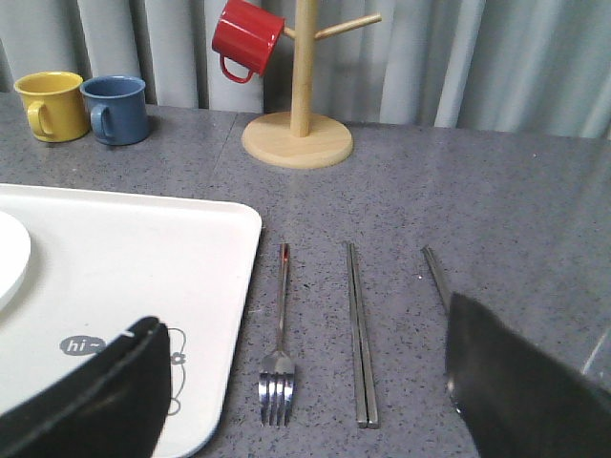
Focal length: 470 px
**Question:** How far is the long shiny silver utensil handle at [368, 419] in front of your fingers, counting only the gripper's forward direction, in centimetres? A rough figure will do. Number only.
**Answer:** 15

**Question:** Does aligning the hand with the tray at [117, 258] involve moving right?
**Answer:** no

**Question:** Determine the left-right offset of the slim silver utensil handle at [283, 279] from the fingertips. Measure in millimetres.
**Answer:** left: 22

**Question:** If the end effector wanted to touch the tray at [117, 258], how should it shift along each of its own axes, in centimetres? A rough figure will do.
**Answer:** left: 17, down: 11, forward: 29

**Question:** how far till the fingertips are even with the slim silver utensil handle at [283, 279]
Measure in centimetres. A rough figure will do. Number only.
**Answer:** 27

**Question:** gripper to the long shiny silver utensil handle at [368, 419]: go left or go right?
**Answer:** right

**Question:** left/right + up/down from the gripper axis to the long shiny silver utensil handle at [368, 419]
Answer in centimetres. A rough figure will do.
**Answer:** right: 4, down: 17

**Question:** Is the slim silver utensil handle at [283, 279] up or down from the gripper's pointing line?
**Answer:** down

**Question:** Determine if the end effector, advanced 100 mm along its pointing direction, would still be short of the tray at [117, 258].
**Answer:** yes

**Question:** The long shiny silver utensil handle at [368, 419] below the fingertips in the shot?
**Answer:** yes

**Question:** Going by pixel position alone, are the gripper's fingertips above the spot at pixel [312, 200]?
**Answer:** no

